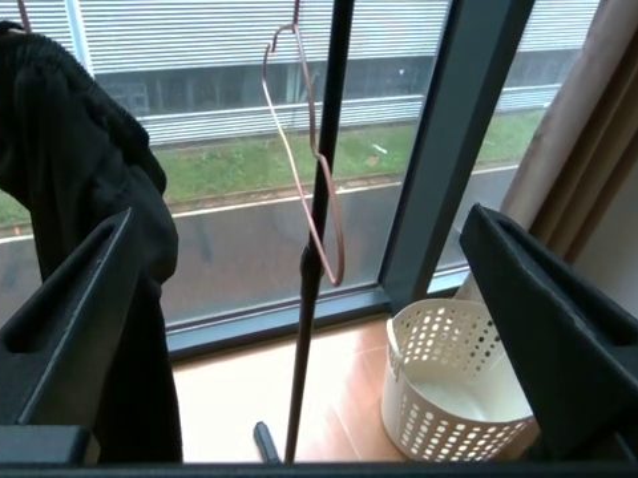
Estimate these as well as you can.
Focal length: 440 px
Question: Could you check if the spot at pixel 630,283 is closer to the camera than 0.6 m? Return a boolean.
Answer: False

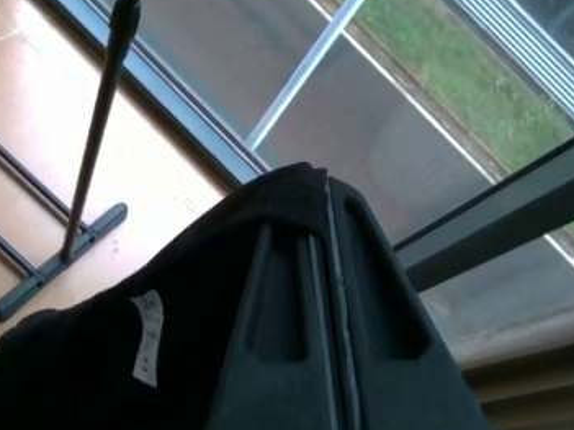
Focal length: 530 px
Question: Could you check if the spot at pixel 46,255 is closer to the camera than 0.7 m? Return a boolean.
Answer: False

